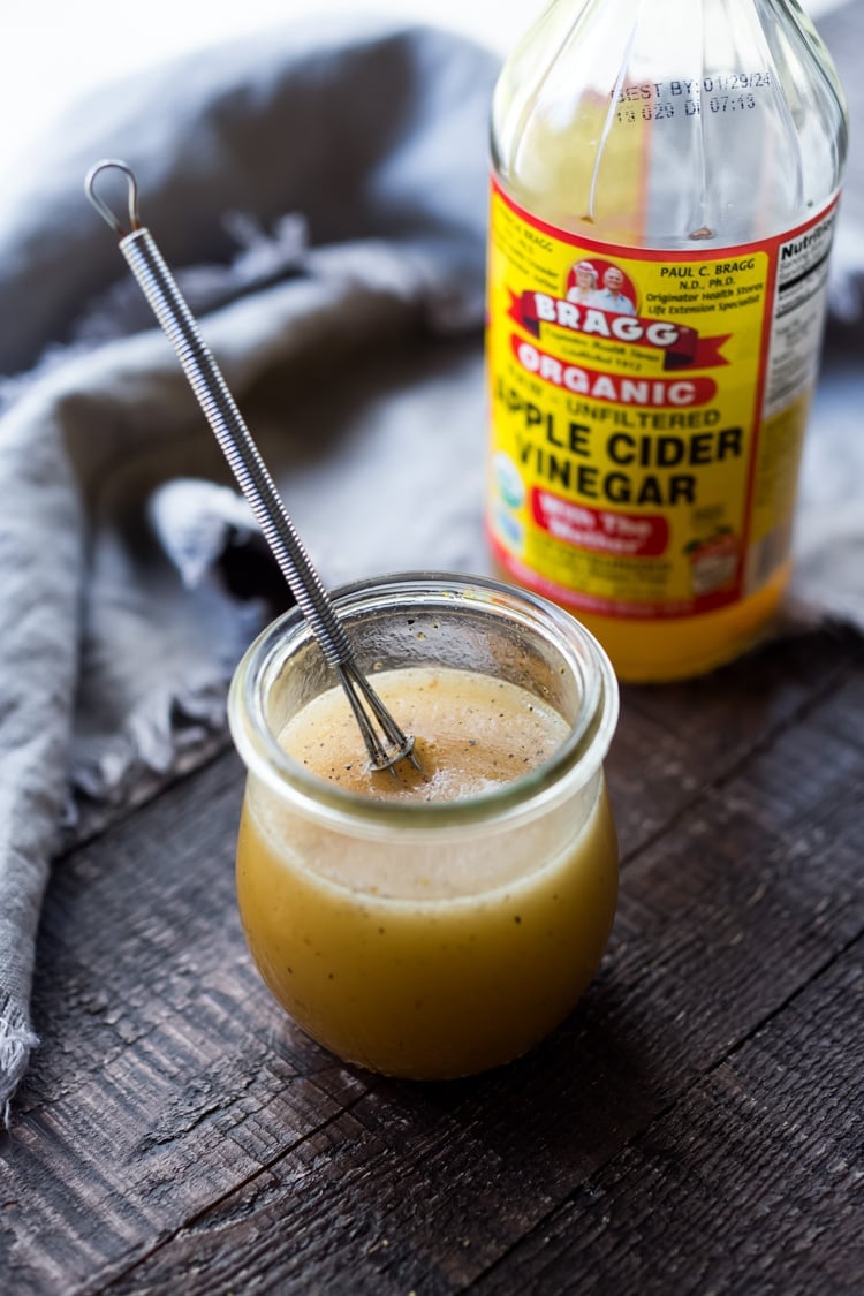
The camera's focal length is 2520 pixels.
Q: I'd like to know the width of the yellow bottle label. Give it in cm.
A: around 7.8 cm
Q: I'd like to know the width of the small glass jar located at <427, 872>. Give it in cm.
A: around 6.8 cm
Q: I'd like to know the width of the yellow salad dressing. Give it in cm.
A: around 6.9 cm
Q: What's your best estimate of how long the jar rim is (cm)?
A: around 7.0 cm
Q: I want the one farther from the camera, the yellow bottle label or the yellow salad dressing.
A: the yellow bottle label
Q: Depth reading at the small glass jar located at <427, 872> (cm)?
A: around 44.4 cm
